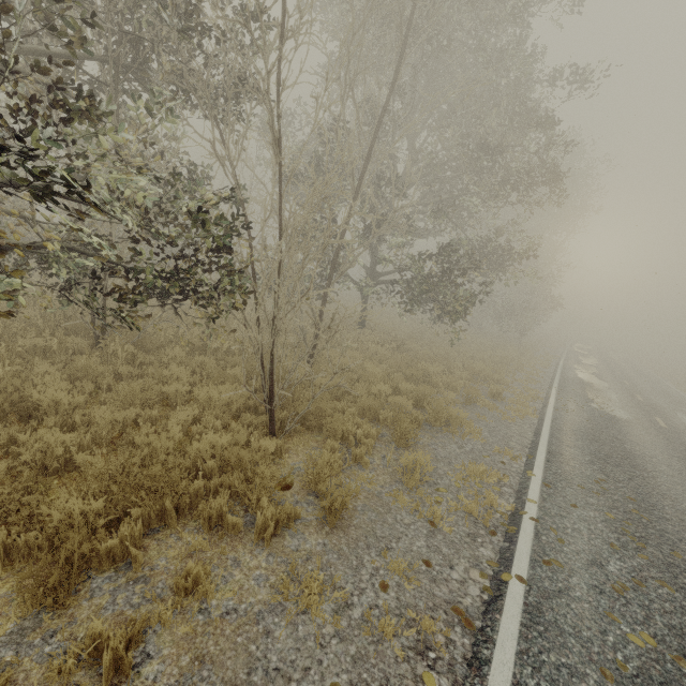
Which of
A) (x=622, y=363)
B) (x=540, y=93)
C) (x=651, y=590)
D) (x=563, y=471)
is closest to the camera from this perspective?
(x=651, y=590)

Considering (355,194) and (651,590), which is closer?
(651,590)

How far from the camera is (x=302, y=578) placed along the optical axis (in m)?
3.67

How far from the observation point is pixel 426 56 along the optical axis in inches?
541

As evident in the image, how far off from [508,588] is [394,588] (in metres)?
1.36

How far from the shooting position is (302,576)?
3.51 meters

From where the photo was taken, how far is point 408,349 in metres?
16.5

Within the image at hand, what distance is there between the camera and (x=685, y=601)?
4285 mm

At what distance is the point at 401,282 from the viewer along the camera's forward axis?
1418 cm

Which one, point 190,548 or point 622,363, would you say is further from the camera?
point 622,363

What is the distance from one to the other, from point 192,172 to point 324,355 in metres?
6.42

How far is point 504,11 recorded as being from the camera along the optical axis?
1099cm

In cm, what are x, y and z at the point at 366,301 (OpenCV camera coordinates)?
(118, -212, 1762)

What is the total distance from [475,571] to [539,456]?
456cm

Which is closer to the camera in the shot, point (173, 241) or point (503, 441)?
point (173, 241)

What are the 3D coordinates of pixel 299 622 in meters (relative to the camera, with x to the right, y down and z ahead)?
(-0.41, 2.63, 3.22)

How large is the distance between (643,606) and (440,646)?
2775mm

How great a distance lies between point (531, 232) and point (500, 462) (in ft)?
105

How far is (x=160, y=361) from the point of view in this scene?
8.50m

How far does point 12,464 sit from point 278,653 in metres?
3.97

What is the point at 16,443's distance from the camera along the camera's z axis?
4.69 meters

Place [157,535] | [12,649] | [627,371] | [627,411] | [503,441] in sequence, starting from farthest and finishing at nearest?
[627,371], [627,411], [503,441], [157,535], [12,649]
